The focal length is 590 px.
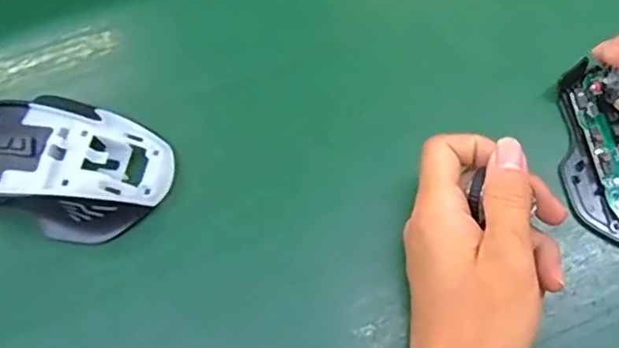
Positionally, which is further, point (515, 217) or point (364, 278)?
point (364, 278)

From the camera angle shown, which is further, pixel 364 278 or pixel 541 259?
pixel 364 278

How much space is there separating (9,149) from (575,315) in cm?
31.0

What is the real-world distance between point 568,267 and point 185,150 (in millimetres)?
231

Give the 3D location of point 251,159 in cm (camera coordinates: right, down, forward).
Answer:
(-3.5, -1.0, 37.4)

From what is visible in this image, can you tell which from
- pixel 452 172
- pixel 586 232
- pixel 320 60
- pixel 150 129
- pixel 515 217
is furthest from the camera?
pixel 320 60

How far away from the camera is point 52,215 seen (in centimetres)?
33.7

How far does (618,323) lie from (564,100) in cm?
13.1

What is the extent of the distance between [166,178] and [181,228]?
0.099ft

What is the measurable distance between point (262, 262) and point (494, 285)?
151mm

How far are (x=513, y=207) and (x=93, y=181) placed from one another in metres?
0.217

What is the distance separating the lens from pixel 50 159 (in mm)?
326

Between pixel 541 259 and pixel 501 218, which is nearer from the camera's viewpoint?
pixel 501 218

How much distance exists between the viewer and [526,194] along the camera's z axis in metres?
0.255

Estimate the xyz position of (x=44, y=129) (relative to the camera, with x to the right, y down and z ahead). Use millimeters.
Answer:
(-139, -25, 332)

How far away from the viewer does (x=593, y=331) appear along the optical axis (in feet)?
0.979

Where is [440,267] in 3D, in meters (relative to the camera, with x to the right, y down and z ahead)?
(0.057, 0.040, 0.250)

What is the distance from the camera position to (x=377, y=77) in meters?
0.405

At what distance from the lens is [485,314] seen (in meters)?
0.239

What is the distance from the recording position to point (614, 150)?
320mm

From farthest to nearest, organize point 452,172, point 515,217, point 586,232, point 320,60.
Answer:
point 320,60 → point 586,232 → point 452,172 → point 515,217

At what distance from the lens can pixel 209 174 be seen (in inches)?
14.29

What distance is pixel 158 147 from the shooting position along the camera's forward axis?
35.0cm
